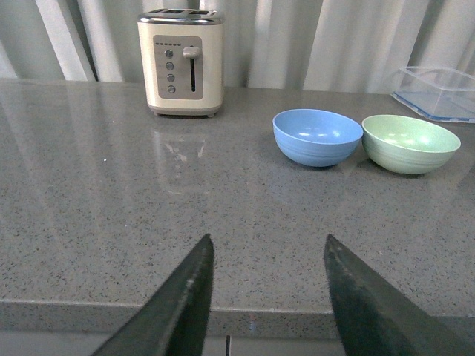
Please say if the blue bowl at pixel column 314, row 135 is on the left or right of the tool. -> right
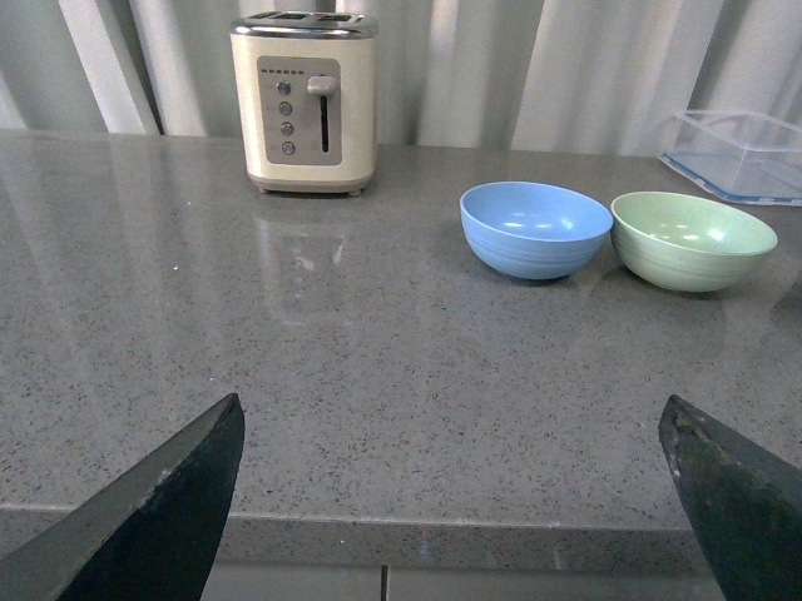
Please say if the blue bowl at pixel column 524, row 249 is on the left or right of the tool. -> right
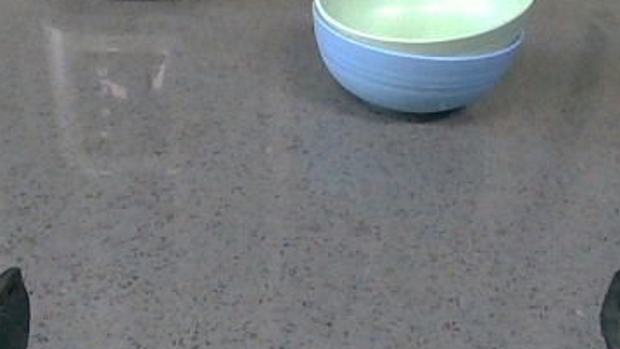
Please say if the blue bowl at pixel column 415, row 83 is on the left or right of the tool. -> right
